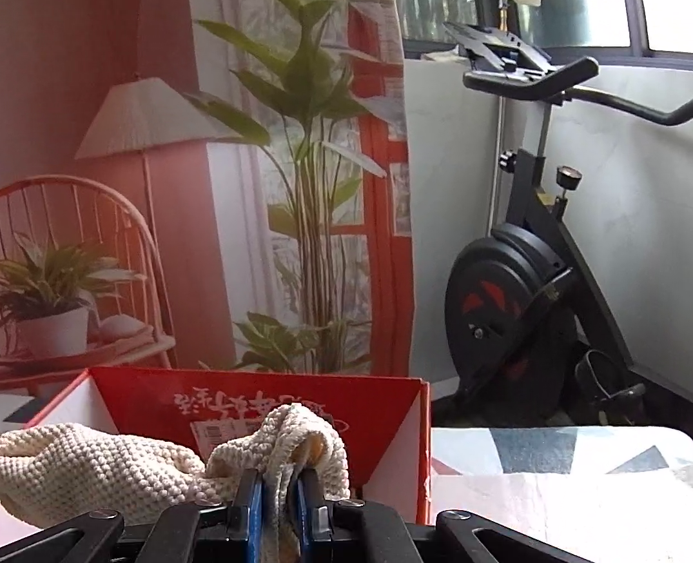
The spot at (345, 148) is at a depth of 88.9 cm.
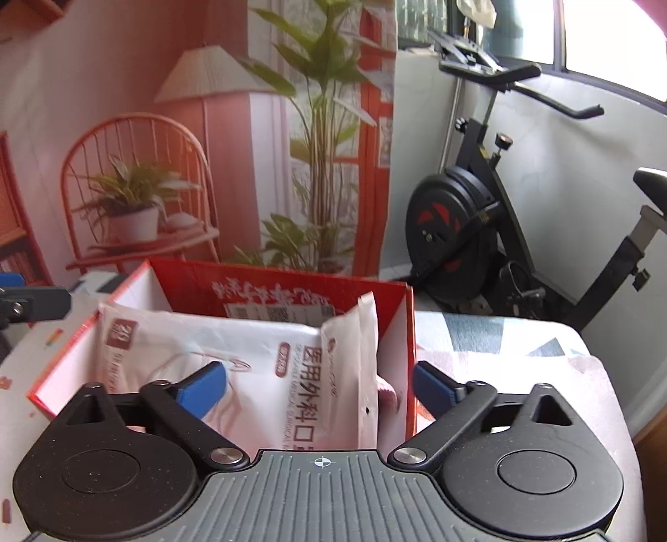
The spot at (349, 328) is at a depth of 23.2 cm.
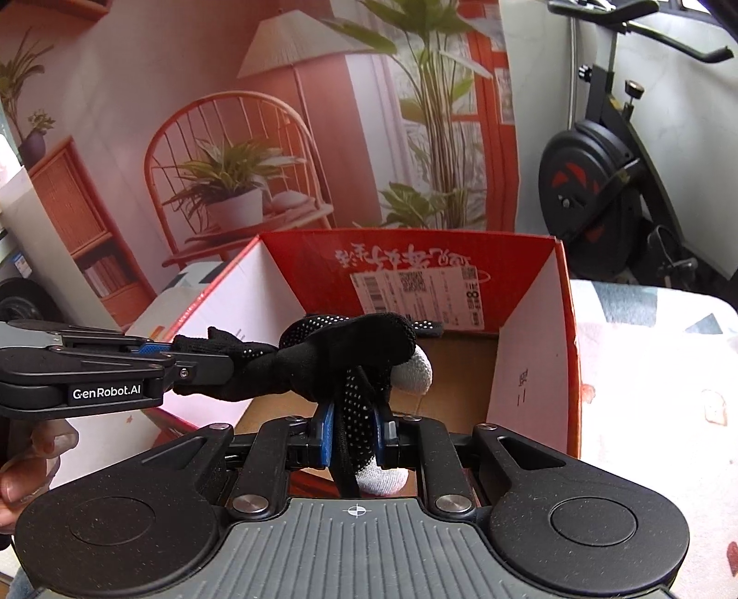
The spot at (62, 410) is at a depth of 9.3 cm.
